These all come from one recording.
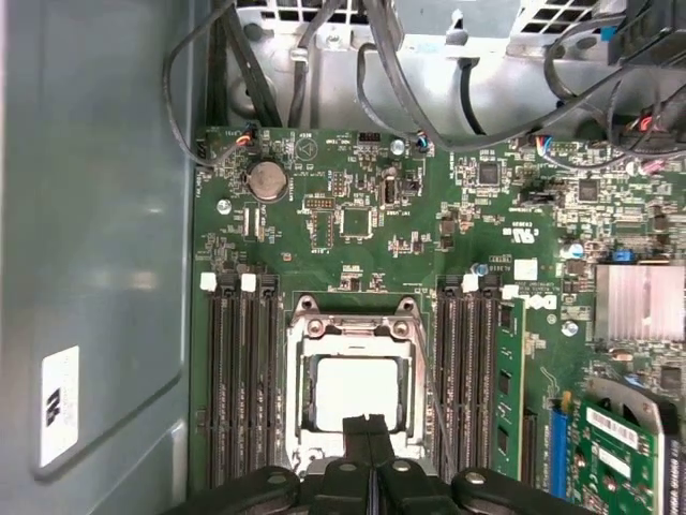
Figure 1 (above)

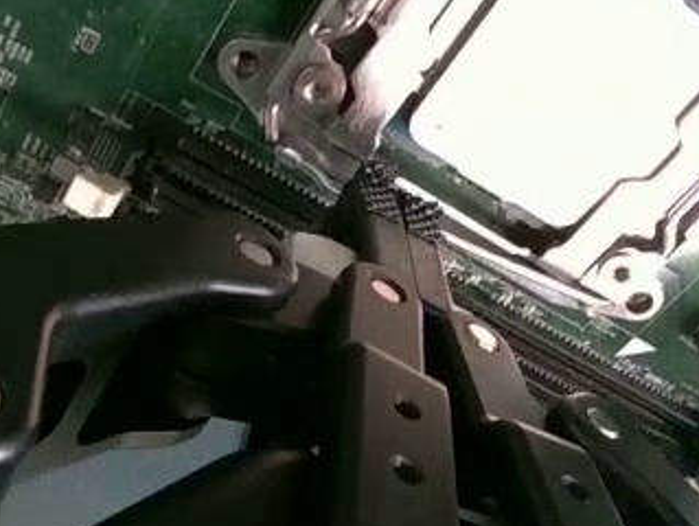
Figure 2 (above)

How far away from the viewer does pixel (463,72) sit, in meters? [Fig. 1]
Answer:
About 0.241 m from the camera.
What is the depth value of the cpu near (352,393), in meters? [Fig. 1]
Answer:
It's roughly 0.226 m from the lens.
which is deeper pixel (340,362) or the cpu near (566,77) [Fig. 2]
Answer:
the cpu near (566,77)
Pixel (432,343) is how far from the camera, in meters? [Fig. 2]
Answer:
0.123 m, roughly.
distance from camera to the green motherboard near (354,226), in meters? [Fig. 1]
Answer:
0.235 m.
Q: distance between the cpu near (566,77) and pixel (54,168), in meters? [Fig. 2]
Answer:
Roughly 0.093 m in a straight line.
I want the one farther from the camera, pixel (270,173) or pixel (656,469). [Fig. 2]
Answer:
Pixel (270,173) is farther.
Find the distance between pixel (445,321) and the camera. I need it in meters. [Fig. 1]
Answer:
Depth: 0.234 m.
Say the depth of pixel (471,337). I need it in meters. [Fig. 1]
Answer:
0.235 m, roughly.
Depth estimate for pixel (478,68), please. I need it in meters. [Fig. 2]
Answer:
It's roughly 0.147 m from the lens.
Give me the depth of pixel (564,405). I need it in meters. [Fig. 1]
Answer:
It's roughly 0.232 m from the lens.
